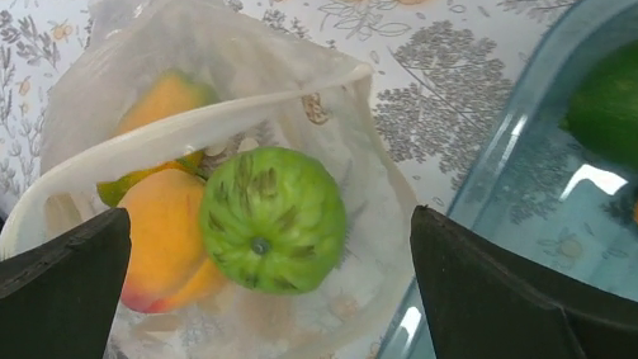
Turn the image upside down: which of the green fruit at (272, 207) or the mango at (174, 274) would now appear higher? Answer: the mango
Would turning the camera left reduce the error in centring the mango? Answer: yes
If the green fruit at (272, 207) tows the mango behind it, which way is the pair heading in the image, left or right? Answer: right
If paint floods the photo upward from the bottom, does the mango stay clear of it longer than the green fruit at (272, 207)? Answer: no
